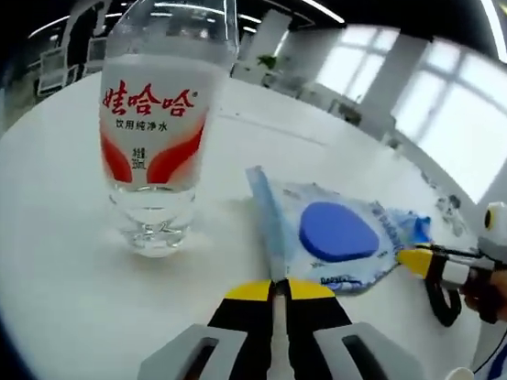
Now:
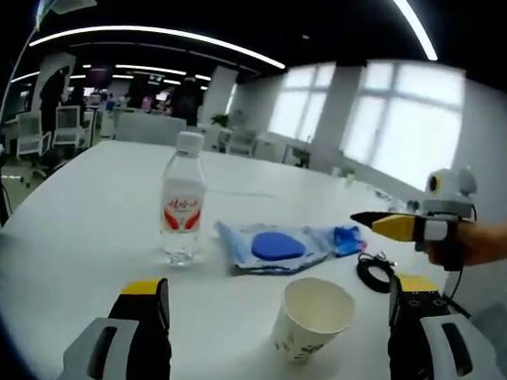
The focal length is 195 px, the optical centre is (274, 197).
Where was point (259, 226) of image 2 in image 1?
[314, 189]
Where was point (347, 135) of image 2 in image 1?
[400, 105]
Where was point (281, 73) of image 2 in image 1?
[338, 27]
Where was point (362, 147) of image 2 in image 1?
[413, 122]
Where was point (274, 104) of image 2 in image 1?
[326, 57]
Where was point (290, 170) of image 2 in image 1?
[341, 123]
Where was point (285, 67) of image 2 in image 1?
[344, 22]
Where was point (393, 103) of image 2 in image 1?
[453, 88]
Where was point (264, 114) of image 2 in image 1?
[314, 65]
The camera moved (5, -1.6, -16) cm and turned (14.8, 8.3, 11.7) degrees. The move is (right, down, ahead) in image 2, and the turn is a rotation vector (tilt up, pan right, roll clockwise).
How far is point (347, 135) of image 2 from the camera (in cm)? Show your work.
In image 1: (400, 105)
Lens distortion: too large to triangulate
Depth by eye: about 274.9 cm
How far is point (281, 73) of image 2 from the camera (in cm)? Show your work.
In image 1: (338, 27)
Lens distortion: too large to triangulate
Depth by eye: about 429.8 cm
